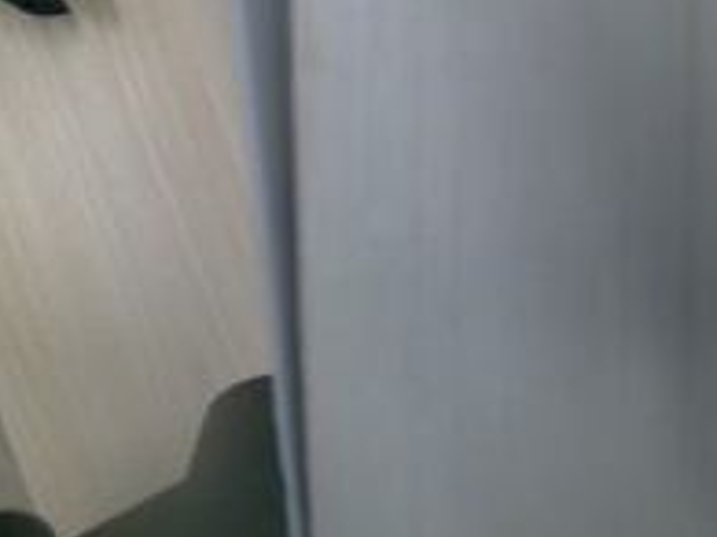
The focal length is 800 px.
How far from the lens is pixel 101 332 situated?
0.295m

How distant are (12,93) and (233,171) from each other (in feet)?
0.265

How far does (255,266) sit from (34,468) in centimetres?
10.9

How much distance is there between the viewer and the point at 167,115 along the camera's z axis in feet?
0.930

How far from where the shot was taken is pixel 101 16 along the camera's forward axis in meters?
0.284

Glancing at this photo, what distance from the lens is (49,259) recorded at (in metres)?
0.295

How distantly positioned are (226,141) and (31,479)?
0.139m

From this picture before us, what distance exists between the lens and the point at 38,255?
29.6 cm

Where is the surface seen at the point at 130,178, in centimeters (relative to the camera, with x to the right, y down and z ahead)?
(-7.7, -3.1, 28.8)

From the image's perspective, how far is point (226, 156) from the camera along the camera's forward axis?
0.282 m

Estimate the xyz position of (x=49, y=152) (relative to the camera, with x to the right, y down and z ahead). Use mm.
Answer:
(-105, -40, 292)

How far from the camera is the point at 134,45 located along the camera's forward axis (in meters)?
0.283

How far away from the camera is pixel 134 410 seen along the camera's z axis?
29.6cm

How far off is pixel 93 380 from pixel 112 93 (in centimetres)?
10.0

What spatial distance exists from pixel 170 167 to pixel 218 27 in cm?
5.0

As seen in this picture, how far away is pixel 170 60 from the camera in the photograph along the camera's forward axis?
281mm

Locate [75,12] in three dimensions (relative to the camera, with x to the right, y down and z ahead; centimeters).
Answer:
(-9.5, -8.8, 28.5)

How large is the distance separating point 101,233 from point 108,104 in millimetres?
44
